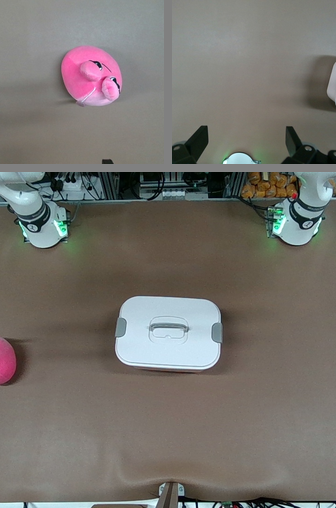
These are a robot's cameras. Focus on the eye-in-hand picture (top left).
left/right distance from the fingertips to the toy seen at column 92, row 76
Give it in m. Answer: 0.086 metres right.
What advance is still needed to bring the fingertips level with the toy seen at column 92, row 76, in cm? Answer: About 25.8 centimetres.
